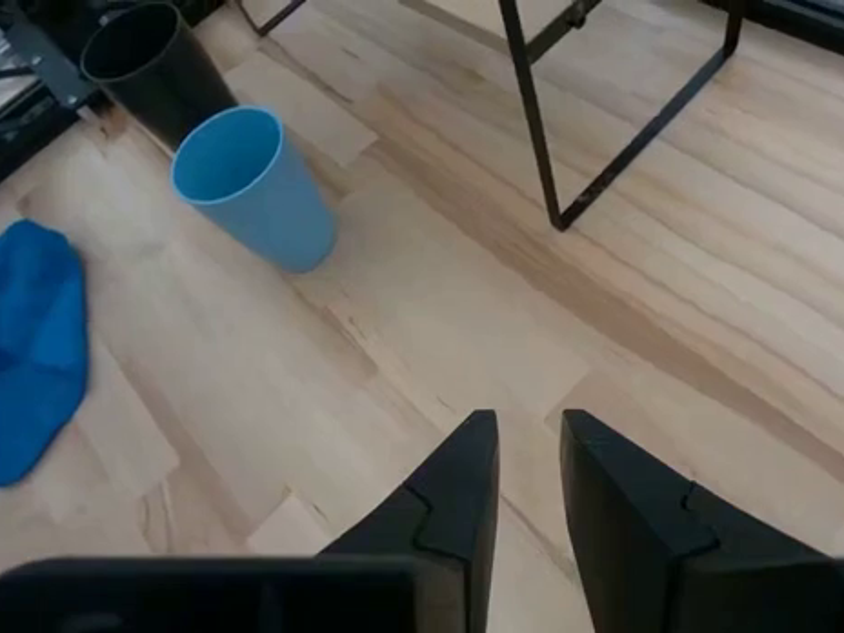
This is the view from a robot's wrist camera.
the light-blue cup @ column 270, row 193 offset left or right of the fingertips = 14.5 cm to the left.
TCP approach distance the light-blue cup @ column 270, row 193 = 28.2 cm.
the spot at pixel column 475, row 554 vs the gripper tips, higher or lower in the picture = Lower.
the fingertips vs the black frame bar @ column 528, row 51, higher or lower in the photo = Lower.
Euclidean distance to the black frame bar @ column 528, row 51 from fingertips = 23.6 cm.
